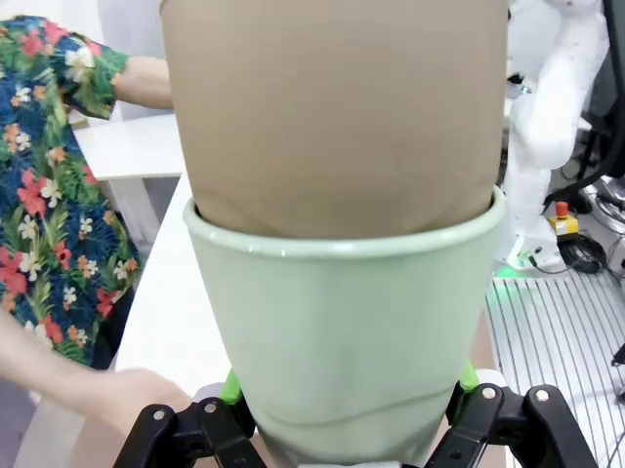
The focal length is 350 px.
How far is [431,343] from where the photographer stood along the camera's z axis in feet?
0.233

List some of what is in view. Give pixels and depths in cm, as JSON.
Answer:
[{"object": "tan cup", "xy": [337, 108], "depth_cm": 5.2}, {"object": "bottom mint cup", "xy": [347, 341], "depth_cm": 6.7}]

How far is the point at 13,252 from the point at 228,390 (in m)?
0.537

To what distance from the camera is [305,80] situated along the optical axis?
5.0 centimetres

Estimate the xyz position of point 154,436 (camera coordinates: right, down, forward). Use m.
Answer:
(-0.043, 0.053, 0.079)

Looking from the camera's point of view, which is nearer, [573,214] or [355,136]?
[355,136]

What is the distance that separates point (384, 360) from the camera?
0.229 feet

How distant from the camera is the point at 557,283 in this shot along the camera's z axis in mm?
735

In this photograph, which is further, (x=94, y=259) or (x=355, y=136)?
(x=94, y=259)

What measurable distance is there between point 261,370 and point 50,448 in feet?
6.029

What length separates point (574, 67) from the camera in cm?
46.8

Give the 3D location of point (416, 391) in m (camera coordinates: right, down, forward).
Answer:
(0.025, 0.036, 0.078)

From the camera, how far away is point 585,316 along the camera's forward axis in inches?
25.34

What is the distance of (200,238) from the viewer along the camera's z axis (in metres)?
0.067

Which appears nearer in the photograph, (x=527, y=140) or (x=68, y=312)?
(x=68, y=312)

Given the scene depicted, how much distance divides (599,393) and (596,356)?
94 mm

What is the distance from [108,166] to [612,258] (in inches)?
65.95

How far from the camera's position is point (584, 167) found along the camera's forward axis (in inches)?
85.56
